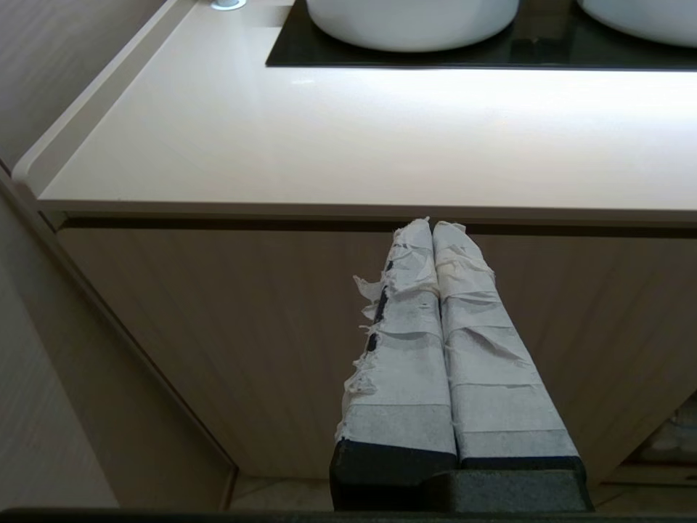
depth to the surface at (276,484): 118 cm
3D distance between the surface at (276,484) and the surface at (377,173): 97 cm
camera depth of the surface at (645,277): 48 cm
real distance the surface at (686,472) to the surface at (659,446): 13 cm
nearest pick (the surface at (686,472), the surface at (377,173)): The surface at (377,173)
